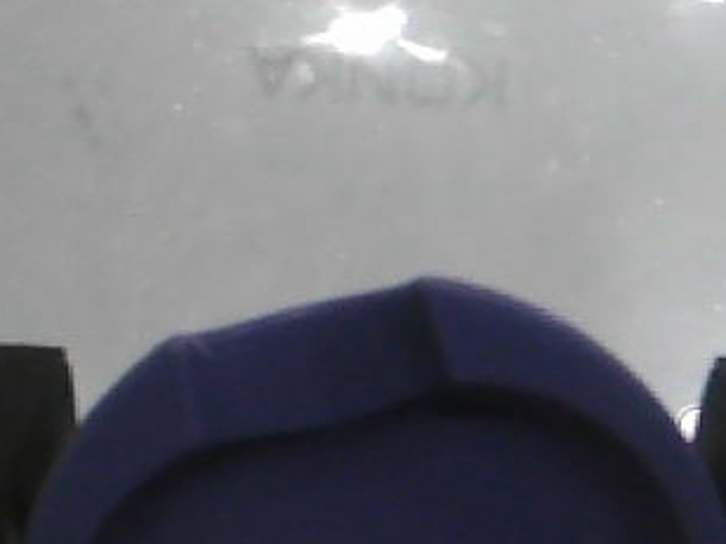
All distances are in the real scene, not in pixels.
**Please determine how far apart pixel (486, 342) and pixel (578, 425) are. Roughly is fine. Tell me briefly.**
Somewhere around 1 cm.

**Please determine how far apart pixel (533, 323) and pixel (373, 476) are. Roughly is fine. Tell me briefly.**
Somewhere around 2 cm.

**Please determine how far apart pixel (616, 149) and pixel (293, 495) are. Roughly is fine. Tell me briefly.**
Somewhere around 8 cm.

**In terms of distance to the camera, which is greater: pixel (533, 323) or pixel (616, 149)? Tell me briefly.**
Pixel (616, 149), I'd say.

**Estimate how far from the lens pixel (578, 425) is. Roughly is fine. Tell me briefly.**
It's 10 cm away.

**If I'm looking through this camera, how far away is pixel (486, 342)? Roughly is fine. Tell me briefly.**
Estimated at 10 cm.

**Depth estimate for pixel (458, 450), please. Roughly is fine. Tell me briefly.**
10 cm from the camera.

